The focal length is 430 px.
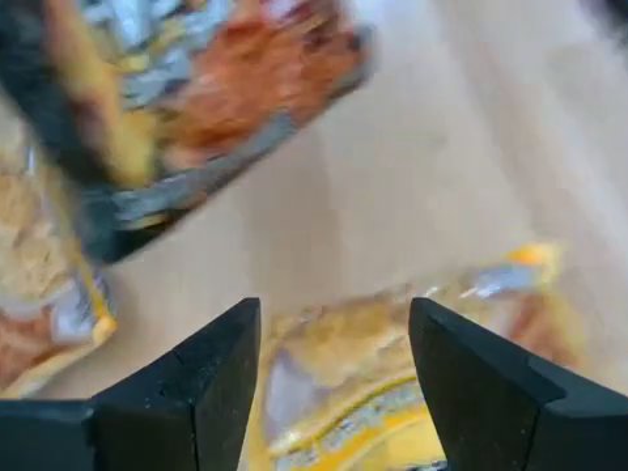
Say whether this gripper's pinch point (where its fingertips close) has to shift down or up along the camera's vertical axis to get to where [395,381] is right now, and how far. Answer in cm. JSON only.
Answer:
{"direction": "down", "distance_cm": 4.0}

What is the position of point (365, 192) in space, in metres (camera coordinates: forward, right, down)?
(0.233, 0.028, -0.023)

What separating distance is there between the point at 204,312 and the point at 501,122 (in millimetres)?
196

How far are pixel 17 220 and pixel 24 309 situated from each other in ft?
0.147

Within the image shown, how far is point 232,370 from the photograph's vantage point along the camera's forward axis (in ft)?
0.251

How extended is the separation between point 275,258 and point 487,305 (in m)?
0.102

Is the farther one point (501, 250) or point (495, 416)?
point (501, 250)

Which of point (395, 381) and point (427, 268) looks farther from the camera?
point (427, 268)

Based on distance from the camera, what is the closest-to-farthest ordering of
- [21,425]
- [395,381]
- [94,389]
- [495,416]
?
[21,425] → [495,416] → [395,381] → [94,389]

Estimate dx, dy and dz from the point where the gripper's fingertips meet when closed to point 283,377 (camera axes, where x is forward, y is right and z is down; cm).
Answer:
(7.4, -1.8, 4.2)

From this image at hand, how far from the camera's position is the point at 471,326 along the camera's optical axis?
8.8 cm

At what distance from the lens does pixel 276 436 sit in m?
0.174

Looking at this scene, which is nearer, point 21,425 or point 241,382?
point 21,425

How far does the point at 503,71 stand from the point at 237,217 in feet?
0.601

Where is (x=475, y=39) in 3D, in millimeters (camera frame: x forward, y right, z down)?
(273, 102, -124)

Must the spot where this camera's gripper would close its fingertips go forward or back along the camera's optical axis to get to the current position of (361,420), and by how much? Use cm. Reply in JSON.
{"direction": "forward", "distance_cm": 6.0}

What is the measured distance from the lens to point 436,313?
0.096 metres

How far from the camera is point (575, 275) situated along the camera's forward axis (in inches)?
8.53

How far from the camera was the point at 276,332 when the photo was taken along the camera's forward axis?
20.0 cm

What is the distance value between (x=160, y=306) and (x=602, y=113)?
0.877 ft

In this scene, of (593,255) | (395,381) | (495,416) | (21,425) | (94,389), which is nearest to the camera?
(21,425)

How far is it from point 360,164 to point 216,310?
0.367 ft

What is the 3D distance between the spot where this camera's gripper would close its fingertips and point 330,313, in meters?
0.092

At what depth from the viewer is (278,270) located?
0.712 ft

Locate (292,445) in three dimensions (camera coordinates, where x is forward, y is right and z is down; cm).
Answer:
(17.0, -0.9, 8.5)

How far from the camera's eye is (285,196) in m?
0.233

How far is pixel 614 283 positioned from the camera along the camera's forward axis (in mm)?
215
